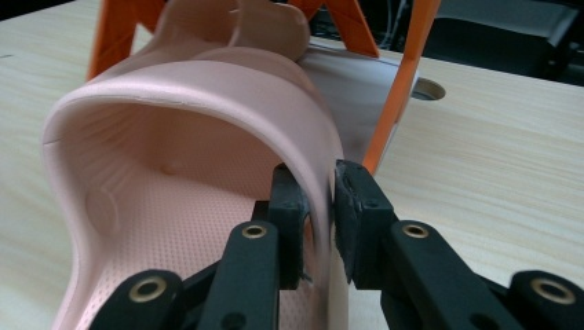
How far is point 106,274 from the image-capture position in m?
0.127

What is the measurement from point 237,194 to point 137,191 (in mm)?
52

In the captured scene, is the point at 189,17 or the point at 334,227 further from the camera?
the point at 189,17

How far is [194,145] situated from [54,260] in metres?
0.098

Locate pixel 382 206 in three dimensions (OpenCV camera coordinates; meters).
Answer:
(0.022, 0.010, 0.074)

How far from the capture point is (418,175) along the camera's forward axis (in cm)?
21.9

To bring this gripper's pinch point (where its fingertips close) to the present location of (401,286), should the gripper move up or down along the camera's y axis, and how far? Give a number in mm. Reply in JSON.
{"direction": "down", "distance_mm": 21}

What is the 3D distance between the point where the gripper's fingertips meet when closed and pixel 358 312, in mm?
79

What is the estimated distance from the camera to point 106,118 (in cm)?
10.8

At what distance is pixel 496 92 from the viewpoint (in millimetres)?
312

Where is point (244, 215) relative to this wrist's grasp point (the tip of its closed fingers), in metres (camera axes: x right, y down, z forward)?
(-0.034, 0.021, 0.049)

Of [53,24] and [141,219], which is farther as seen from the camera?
[53,24]

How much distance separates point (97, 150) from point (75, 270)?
0.174 feet

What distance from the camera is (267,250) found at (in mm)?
64

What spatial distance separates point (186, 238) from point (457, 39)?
42.32 inches

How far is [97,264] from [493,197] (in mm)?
238

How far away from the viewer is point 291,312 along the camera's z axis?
111 millimetres

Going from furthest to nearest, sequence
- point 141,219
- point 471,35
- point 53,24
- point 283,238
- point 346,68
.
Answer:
point 471,35
point 53,24
point 346,68
point 141,219
point 283,238

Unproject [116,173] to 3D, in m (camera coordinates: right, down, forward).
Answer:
(-0.079, 0.004, 0.134)

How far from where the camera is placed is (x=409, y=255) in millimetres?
61

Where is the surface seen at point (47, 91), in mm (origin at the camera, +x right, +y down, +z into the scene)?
(-234, -70, 285)

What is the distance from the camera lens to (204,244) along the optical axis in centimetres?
14.5

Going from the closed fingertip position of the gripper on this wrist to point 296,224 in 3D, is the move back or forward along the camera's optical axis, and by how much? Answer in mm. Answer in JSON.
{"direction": "back", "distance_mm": 37}

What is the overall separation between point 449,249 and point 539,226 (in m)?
0.178

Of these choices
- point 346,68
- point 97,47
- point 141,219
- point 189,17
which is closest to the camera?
point 141,219

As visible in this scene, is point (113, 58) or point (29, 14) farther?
point (29, 14)

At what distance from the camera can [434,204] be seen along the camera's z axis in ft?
0.654
